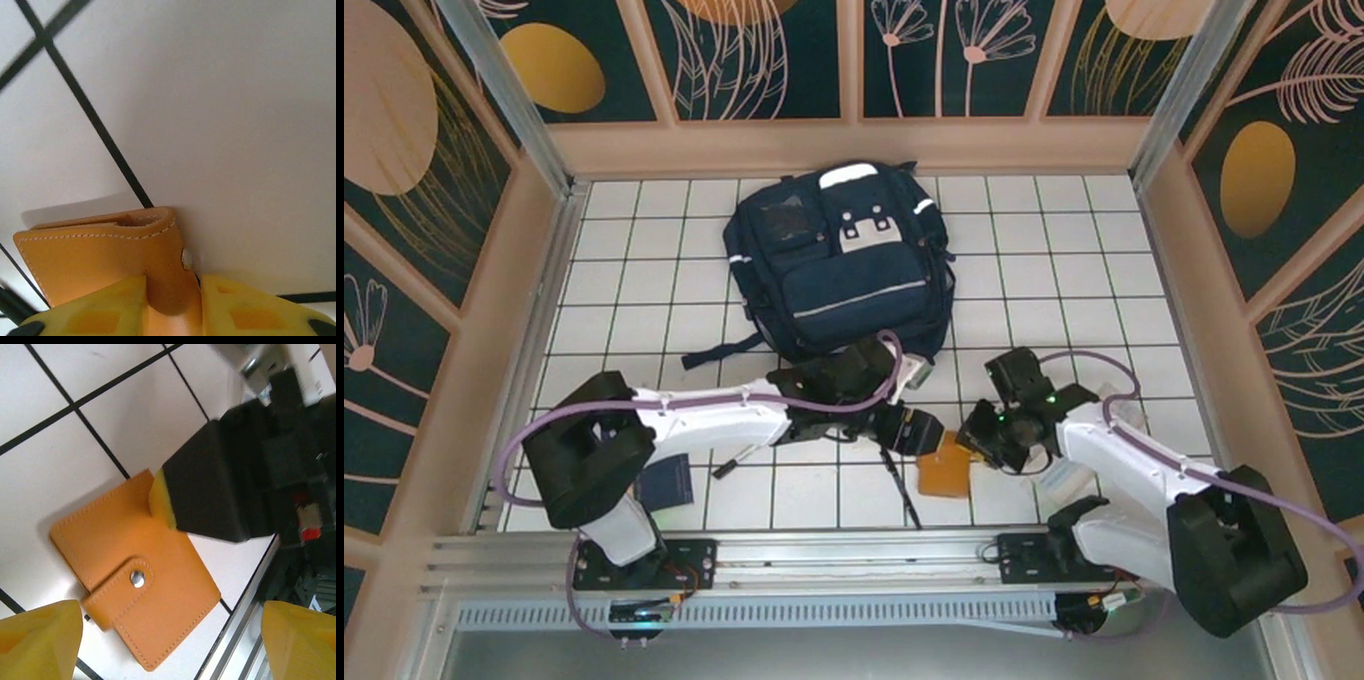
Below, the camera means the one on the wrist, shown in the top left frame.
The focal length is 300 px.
**How far does the arm still need to advance before the fingertips are even with the wallet at pixel (104, 257)?**
0.3 in.

**What left-right shift would put the TCP in line with the wallet at pixel (104, 257)?**
Left: 0.9 in.

**Vertical offset of the wallet at pixel (104, 257) w.r.t. gripper axis, tool frame.**
Up: 0.3 in.

